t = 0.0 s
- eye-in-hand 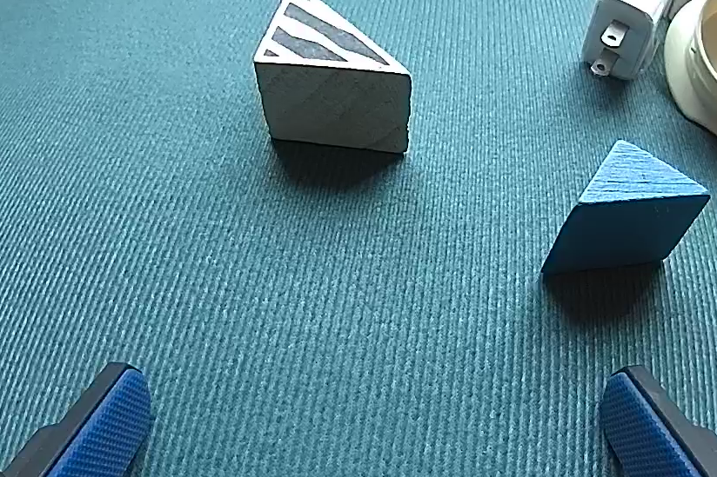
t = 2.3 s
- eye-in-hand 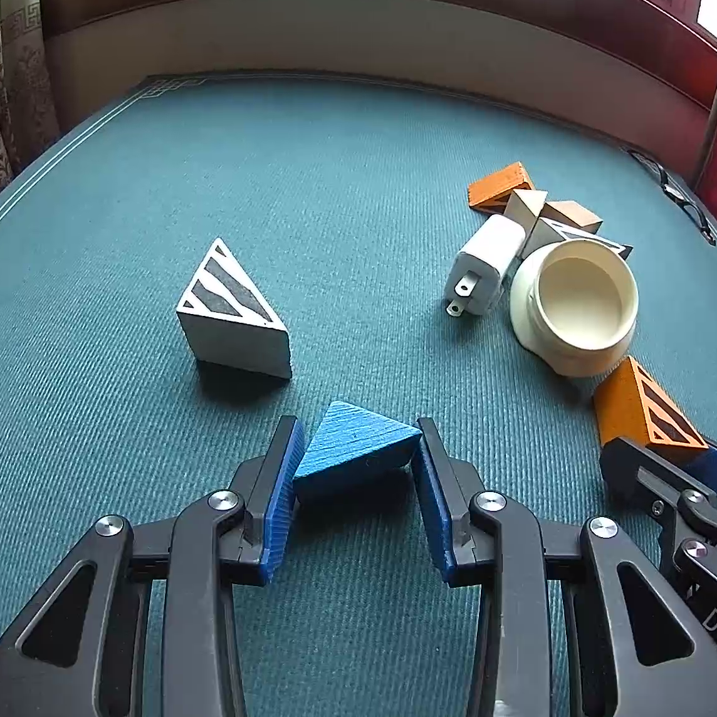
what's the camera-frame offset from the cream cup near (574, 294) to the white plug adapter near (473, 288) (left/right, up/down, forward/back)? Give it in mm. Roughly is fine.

left: 48; up: 1; forward: 3

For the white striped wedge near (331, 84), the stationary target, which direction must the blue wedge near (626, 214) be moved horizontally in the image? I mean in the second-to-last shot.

left

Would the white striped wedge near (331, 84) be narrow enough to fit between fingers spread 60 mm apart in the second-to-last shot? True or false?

True.

